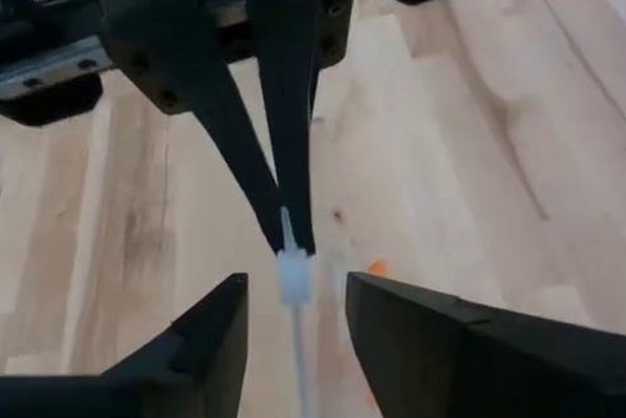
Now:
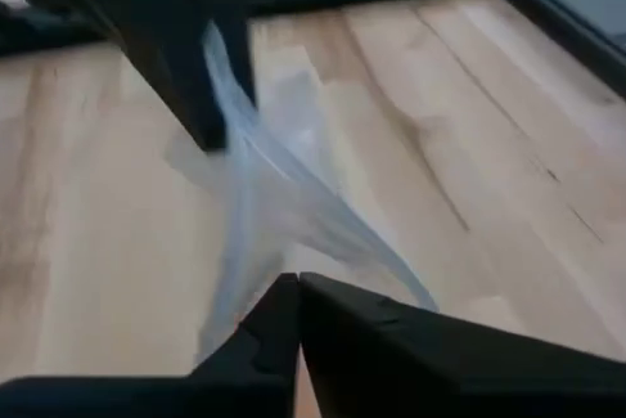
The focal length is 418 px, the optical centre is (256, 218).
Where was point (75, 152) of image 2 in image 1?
[186, 131]
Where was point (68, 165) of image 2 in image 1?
[181, 143]
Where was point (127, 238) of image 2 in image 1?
[236, 213]
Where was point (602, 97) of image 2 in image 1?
out of view
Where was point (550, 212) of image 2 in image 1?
out of view
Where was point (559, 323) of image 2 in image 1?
[622, 312]
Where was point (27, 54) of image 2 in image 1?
hidden
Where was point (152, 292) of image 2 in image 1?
[259, 261]
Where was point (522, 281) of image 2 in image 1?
[592, 270]
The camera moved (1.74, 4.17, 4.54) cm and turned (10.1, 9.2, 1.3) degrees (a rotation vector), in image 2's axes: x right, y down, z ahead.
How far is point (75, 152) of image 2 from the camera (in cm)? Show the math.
Same point in image 1: (186, 131)
Lens distortion: small
Without the rotation = (186, 131) rotated by (-10.1, -9.2, -1.3) degrees = (115, 206)
Parallax in y = 206 - 152 = 54 px
Pixels from centre = 206 - 218 = -12 px
Depth = (focal length · move down - pixels from centre · move ahead) / parallax = (418 · 4.17 - (-12) · 4.54) / 54 = (1743.06 - (-54.48)) / 54 = 1797.54 / 54 = 33.3 cm
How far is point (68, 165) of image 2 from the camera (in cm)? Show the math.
Same point in image 1: (181, 143)
Lens distortion: small
Without the rotation = (181, 143) rotated by (-10.1, -9.2, -1.3) degrees = (110, 219)
Parallax in y = 219 - 165 = 54 px
Pixels from centre = 219 - 218 = 1 px
Depth = (focal length · move down - pixels from centre · move ahead) / parallax = (418 · 4.17 - 1 · 4.54) / 54 = (1743.06 - 4.54) / 54 = 1738.52 / 54 = 32.2 cm
